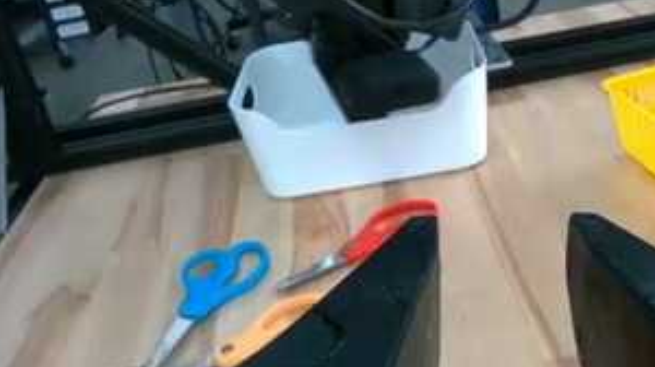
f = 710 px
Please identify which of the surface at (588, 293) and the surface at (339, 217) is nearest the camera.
The surface at (588, 293).
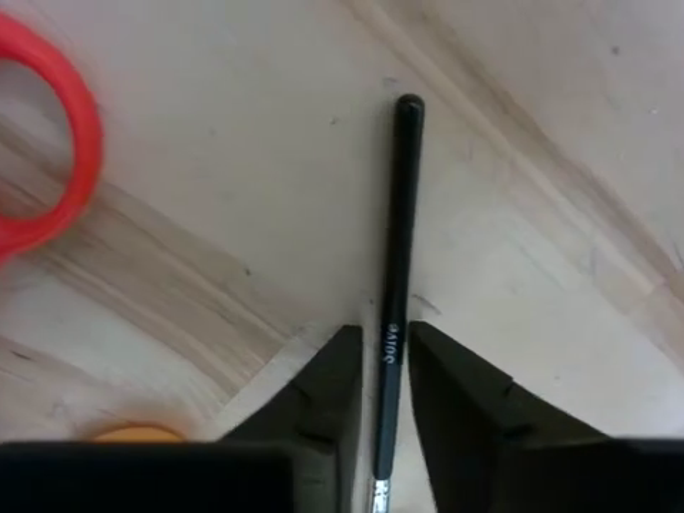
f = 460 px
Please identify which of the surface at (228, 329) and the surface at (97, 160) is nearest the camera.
The surface at (97, 160).
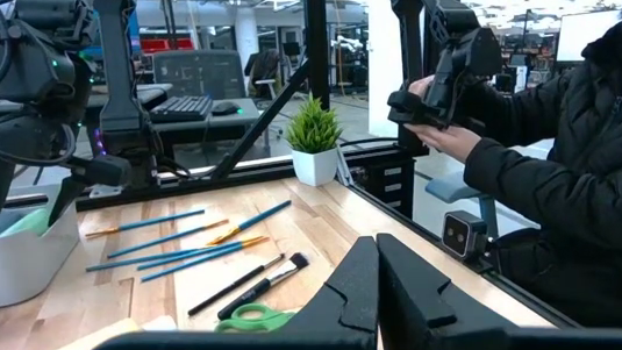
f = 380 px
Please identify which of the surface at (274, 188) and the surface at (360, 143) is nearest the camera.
The surface at (274, 188).
